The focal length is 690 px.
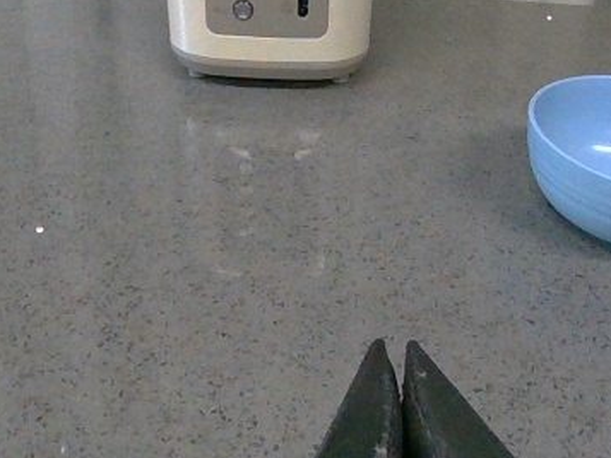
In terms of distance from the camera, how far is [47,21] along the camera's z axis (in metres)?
0.627

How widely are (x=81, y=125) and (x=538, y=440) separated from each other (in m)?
0.348

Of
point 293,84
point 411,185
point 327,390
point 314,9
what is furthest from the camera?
point 293,84

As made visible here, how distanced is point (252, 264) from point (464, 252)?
110 millimetres

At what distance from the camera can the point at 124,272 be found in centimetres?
33.5

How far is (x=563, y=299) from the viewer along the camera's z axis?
32.4cm

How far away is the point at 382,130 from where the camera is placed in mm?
464

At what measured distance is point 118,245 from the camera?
35.3cm

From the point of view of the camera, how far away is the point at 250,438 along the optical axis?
25.7 centimetres

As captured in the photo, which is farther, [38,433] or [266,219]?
[266,219]

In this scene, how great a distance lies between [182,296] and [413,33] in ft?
1.331

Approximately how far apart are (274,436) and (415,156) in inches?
9.14

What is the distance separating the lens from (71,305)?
314 mm

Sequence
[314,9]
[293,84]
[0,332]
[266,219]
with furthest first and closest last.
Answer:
[293,84] → [314,9] → [266,219] → [0,332]

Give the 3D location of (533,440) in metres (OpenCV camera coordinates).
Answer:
(0.087, 0.081, 0.259)

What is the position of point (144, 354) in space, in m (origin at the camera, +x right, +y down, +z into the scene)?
(-0.068, 0.053, 0.290)

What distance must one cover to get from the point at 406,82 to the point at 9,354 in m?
0.357

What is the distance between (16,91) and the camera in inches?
19.74

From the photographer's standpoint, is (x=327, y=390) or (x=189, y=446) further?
(x=327, y=390)

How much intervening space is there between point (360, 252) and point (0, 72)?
345 mm

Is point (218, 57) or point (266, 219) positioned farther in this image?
point (218, 57)

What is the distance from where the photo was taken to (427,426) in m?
0.079

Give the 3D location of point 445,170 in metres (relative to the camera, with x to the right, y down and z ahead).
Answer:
(0.087, -0.037, 0.422)
